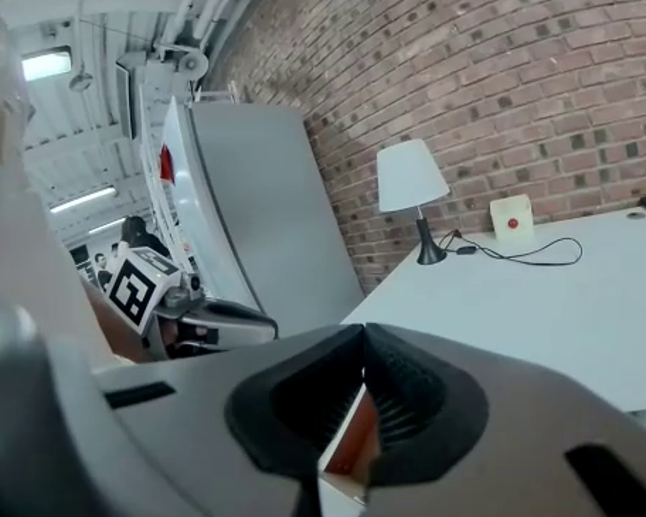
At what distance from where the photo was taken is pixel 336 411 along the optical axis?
96mm

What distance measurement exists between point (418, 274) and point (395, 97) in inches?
24.99

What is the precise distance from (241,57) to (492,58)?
1.572 meters

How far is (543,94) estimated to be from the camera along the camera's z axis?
0.284m

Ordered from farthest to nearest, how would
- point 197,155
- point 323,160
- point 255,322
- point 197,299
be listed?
point 323,160, point 197,155, point 197,299, point 255,322

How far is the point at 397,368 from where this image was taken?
8.2cm

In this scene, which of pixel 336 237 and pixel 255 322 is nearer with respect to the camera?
pixel 255 322

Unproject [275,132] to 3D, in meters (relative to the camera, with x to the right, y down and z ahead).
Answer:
(-0.217, -0.512, 0.806)

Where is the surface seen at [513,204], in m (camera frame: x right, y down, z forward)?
(0.551, -0.141, 0.456)

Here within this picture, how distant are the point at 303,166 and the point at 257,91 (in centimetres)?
76.6

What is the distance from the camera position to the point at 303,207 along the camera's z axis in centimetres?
89.8

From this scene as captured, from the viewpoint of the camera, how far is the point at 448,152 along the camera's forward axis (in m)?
0.577

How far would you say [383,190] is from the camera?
55.4cm

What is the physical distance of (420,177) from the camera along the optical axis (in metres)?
0.476

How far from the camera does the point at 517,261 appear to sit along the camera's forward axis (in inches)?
15.03

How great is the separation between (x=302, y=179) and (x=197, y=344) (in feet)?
2.646

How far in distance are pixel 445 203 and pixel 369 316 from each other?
50.0cm

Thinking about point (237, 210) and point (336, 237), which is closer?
point (237, 210)

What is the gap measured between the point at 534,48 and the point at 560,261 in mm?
610

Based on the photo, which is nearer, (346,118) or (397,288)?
(397,288)

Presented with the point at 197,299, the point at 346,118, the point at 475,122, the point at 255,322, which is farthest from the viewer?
the point at 346,118

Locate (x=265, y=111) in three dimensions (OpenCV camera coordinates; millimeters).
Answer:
(-264, -594, 769)

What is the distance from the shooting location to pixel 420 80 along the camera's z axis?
1.698ft
